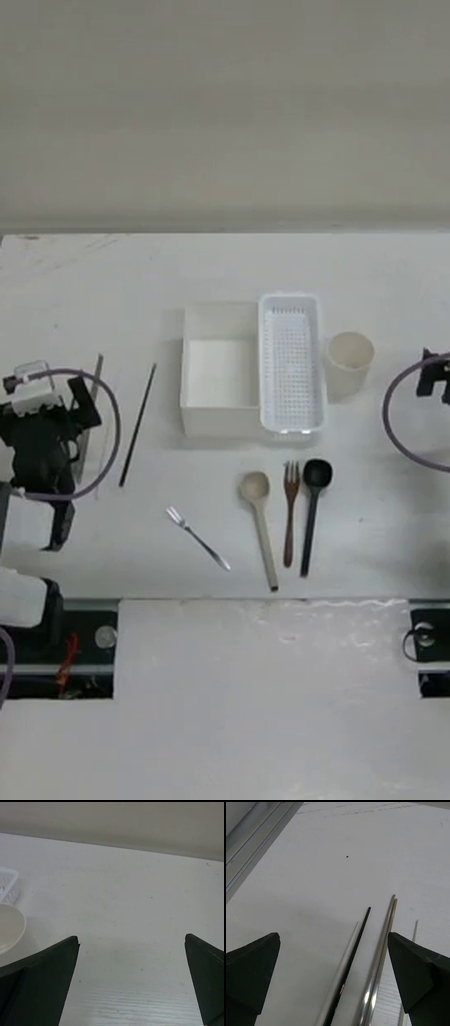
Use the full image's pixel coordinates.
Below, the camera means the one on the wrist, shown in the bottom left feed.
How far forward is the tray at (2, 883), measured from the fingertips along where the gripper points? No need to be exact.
6 inches along the approach axis.
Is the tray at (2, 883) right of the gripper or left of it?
It's left for the tray at (2, 883).
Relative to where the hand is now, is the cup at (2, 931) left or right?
That's left.
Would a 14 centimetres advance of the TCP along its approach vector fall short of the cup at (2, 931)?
No
